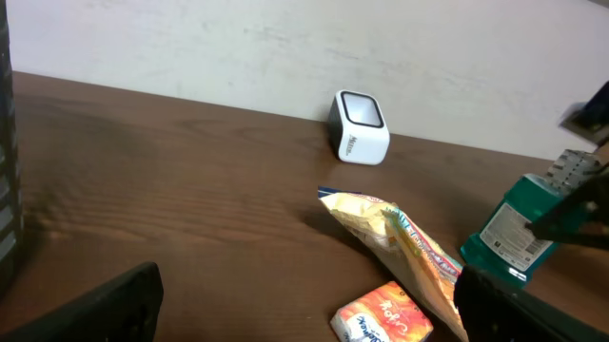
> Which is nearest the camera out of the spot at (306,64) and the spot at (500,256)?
The spot at (500,256)
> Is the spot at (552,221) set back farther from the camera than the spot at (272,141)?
Nope
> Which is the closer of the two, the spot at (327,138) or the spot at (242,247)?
The spot at (242,247)
